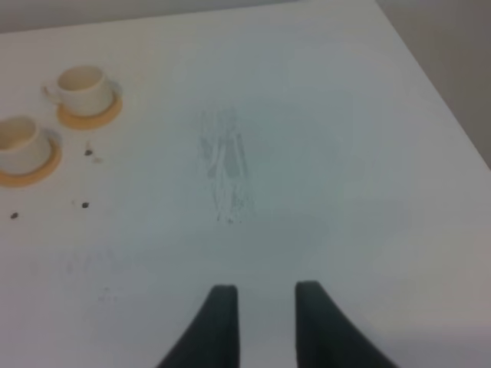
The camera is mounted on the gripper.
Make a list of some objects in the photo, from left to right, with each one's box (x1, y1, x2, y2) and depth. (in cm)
1. white cup: [0, 116, 51, 176]; 44.4 cm
2. round wooden coaster: [0, 139, 62, 188]; 48.4 cm
3. white cup: [42, 66, 114, 117]; 49.4 cm
4. round wooden coaster: [57, 94, 123, 130]; 52.6 cm

